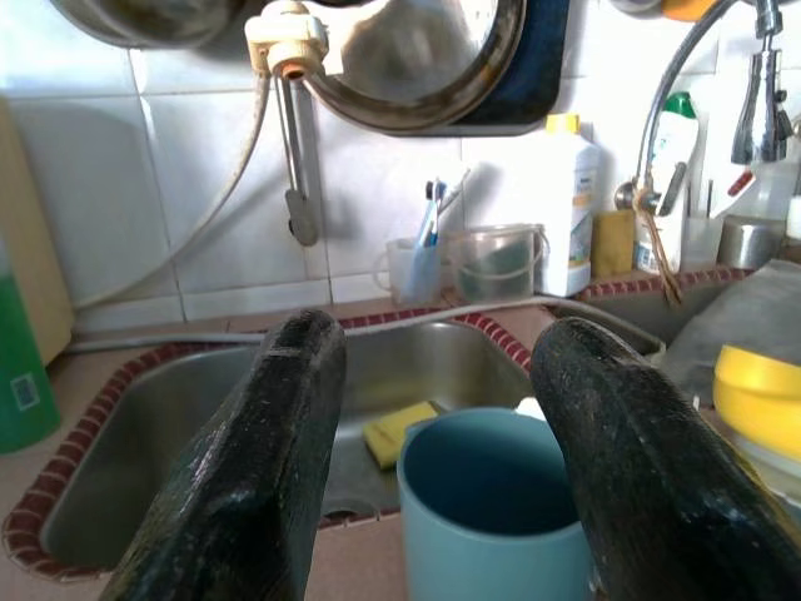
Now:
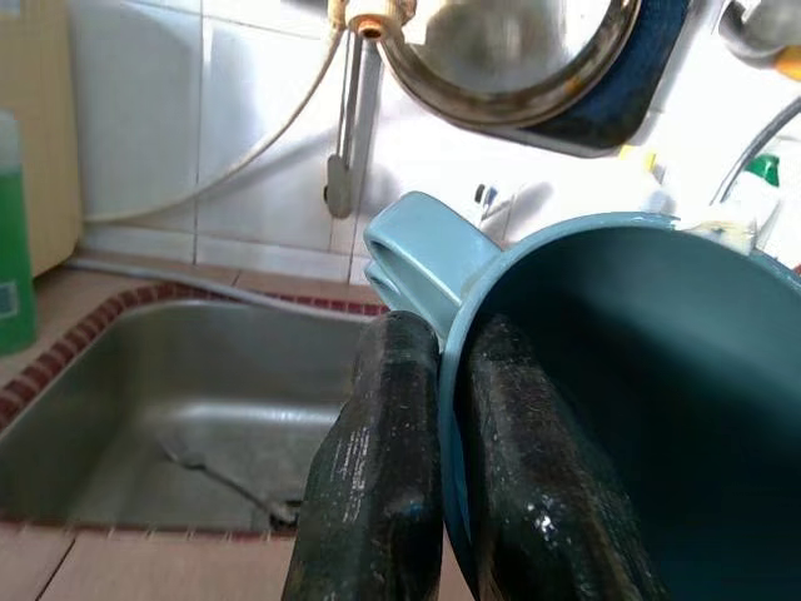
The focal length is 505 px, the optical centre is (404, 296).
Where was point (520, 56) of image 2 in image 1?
[433, 61]
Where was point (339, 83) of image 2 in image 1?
[278, 124]
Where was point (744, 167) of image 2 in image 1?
[660, 108]
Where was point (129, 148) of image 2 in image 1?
[100, 231]
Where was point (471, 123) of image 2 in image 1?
[406, 130]
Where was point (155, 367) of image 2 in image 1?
[174, 424]
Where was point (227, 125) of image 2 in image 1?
[185, 188]
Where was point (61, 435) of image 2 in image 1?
[106, 501]
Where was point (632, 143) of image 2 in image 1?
[556, 111]
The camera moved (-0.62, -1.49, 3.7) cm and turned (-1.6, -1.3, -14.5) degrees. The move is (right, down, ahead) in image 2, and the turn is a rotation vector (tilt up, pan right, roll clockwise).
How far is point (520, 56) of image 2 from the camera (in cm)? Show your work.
In image 1: (433, 61)
Lens distortion: small
With the camera's turn undone = (433, 61) rotated by (1.6, 1.3, 14.5) degrees = (506, 60)
Parallax in x = 506 − 520 = -14 px
Pixels from centre = 506 − 404 = 102 px
Depth = (focal length × move right − pixels from centre × move ahead) ÷ parallax = (505 × (-0.62) − 102 × 3.7) ÷ (-14) = (-313.1 − 377.4) ÷ (-14) = -690.5 ÷ (-14) = 49.3 cm
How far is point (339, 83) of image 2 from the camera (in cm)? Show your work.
In image 1: (278, 124)
Lens distortion: small
With the camera's turn undone = (278, 124) rotated by (1.6, 1.3, 14.5) degrees = (338, 84)
Parallax in x = 338 − 339 = -1 px, too small to triangulate
Estimated depth ≈ 54.6 cm
